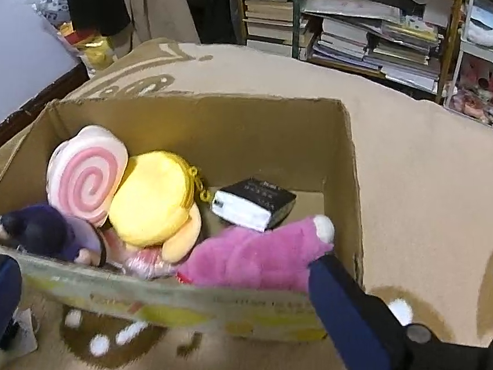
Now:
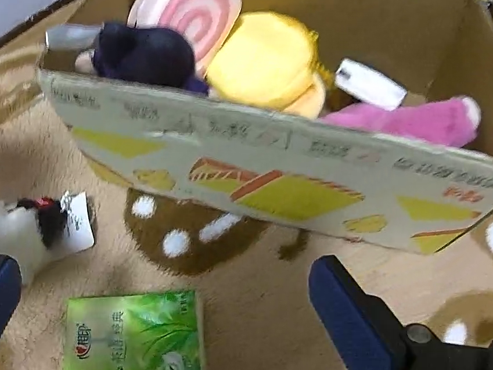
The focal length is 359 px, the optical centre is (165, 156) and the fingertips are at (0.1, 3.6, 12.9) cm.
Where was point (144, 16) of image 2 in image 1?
[51, 178]
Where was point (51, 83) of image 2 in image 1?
out of view
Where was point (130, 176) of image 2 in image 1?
[58, 298]
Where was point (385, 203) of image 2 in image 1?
[238, 318]
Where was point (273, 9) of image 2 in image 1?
[164, 147]
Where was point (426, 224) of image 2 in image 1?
[285, 328]
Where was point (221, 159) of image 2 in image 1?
[103, 293]
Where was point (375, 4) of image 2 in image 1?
[251, 129]
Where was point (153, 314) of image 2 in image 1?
out of view
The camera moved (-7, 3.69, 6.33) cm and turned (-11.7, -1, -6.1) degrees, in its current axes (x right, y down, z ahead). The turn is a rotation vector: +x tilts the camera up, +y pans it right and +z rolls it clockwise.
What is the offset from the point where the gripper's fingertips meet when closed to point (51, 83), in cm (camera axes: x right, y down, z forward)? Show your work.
In image 1: out of view, so can't triangulate
Depth by eye ≈ 15.9 cm
Right of the camera ≈ -5.3 cm
Down from the camera ≈ -3.4 cm
From the fingertips = (right, down, depth) - fingertips = (-5.3, -3.4, 15.9) - (0.1, 3.6, 12.9) = (-5.4, -7.0, 3.0) cm
If I closed now, would that point be between the fingertips? no
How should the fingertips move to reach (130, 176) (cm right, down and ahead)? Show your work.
In image 1: (58, 298)
Lens distortion: too large to triangulate
Depth by eye ≈ 22.7 cm
Right of the camera = (x - centre x) · depth / focal length = (130 - 165) · 22.7 / 359 = -2.2 cm
Down from the camera = (y - centre y) · depth / focal length = (176 - 156) · 22.7 / 359 = 1.3 cm
From the fingertips = (right, down, depth) - fingertips = (-2.2, 1.3, 22.7) - (0.1, 3.6, 12.9) = (-2.3, -2.3, 9.8) cm
If I closed now, would that point be between the fingertips? no
